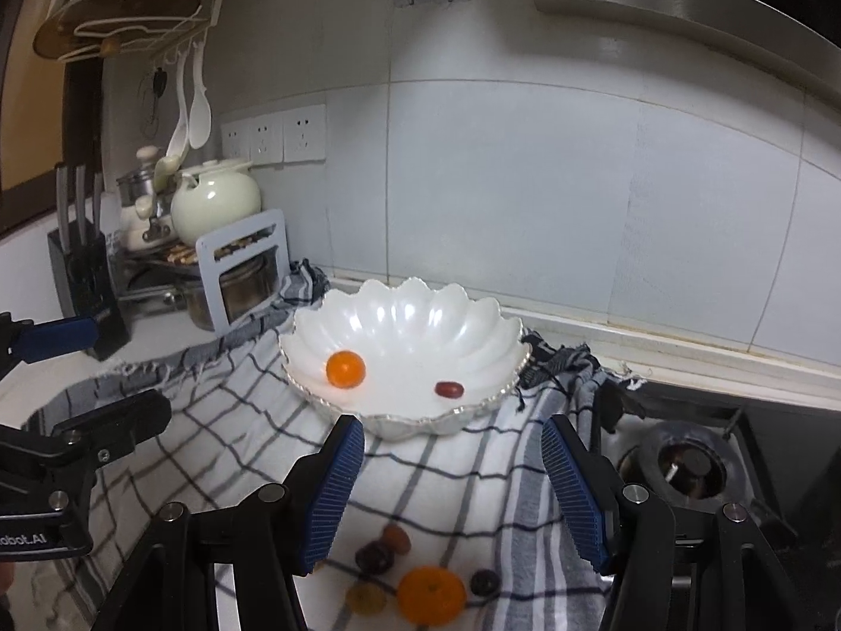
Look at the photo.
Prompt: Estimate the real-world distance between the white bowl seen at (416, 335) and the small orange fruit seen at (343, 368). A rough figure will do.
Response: I'd say 14 cm.

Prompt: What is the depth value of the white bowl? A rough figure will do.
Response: Looks like 51 cm.

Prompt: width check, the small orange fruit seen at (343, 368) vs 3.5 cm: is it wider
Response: yes

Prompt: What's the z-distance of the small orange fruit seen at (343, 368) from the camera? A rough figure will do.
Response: 40 cm, roughly.

